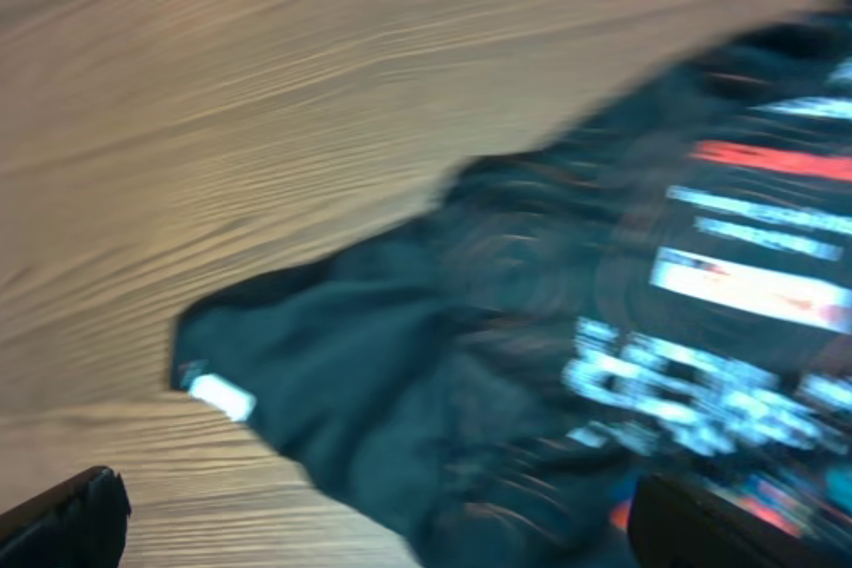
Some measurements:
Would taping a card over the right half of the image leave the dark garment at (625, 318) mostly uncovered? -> no
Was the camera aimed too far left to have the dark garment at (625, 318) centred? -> yes
